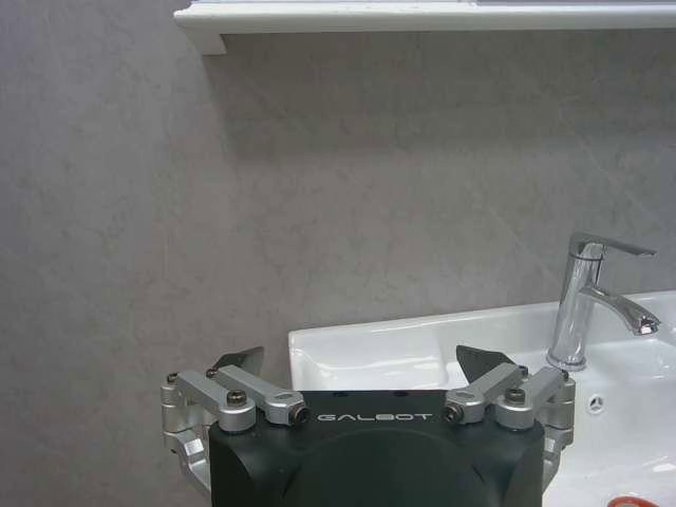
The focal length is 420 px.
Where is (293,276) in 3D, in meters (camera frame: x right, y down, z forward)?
(-0.067, 0.025, 0.580)

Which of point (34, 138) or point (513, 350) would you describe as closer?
point (34, 138)

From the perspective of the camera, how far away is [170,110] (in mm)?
508

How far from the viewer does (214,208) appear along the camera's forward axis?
0.544 m

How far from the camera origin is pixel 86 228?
53.1cm

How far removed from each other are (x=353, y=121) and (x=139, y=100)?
0.262 meters

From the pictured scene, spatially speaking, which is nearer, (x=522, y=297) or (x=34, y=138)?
(x=34, y=138)

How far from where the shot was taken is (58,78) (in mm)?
486

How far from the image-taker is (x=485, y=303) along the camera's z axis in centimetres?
63.1

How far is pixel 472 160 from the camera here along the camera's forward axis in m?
0.568

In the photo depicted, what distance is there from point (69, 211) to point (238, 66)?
282mm

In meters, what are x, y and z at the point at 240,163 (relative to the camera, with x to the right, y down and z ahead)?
(-0.129, -0.122, 0.533)

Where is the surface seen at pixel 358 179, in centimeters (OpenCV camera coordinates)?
(2.3, -10.5, 55.3)

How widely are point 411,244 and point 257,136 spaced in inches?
9.94

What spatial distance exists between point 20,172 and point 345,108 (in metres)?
0.409

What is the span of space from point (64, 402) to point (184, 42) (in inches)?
20.32

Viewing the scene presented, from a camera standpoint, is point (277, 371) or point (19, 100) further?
point (277, 371)

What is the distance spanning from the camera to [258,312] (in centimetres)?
58.9

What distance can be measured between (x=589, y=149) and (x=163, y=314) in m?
0.644

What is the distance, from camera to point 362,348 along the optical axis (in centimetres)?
58.4

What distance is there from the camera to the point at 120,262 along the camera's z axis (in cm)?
54.8
